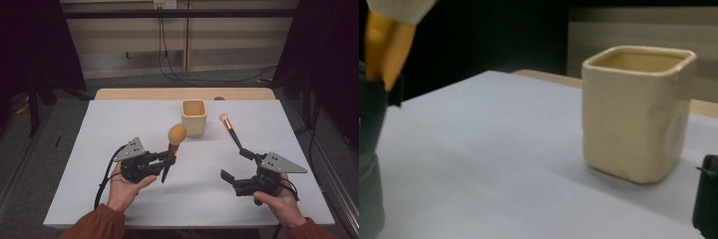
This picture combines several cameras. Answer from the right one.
### Would you mind estimating how wide the cup at 637,111 is?
(a) 10 centimeters (b) 3 centimeters (c) 4 centimeters (d) 6 centimeters
(a) 10 centimeters

### From this vantage point, how far off is the cup at 637,111?
(a) 13 centimeters (b) 6 centimeters (c) 26 centimeters (d) 53 centimeters
(c) 26 centimeters

### What length does the cup at 637,111 have?
(a) 8 centimeters (b) 22 centimeters (c) 13 centimeters (d) 5 centimeters
(c) 13 centimeters

